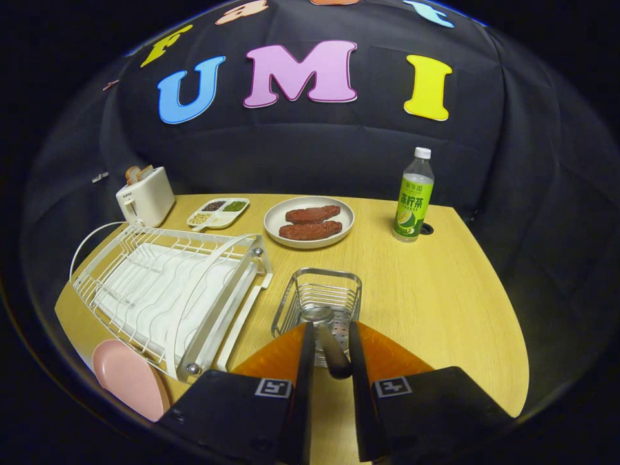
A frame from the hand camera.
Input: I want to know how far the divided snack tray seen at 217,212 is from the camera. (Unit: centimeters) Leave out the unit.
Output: 54.9
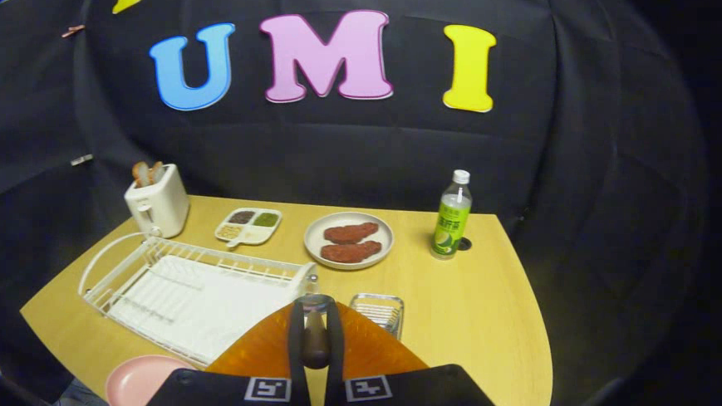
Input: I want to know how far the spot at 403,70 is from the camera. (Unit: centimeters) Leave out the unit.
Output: 64.9
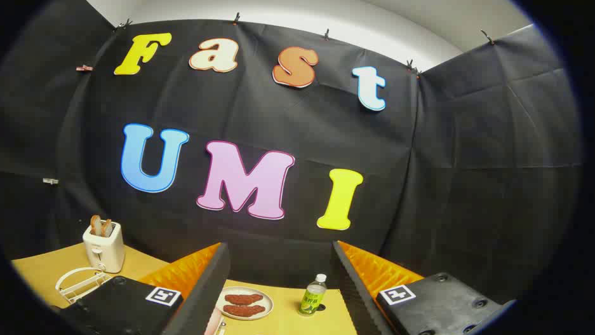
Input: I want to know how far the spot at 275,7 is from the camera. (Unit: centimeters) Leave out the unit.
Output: 87.0
